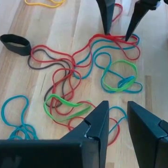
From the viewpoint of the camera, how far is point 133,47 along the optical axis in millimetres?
265

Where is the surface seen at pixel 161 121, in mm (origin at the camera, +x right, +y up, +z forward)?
(38, -18, 69)

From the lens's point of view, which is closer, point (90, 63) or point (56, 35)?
point (90, 63)

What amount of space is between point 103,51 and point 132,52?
53mm

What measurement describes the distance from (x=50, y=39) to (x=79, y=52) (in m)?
0.062

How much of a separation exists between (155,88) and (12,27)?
285 millimetres

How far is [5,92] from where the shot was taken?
0.260 m

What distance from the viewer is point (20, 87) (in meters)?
0.260

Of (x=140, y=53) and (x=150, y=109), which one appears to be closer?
(x=150, y=109)

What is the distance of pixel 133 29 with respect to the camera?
239mm

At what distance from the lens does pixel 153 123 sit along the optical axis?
0.067m

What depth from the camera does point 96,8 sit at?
0.308 meters

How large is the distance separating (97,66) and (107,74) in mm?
23

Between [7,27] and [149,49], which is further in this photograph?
[7,27]

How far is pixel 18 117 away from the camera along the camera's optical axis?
9.53 inches

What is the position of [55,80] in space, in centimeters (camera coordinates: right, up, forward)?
(-4.5, 0.6, 25.8)

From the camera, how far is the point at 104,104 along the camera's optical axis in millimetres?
97
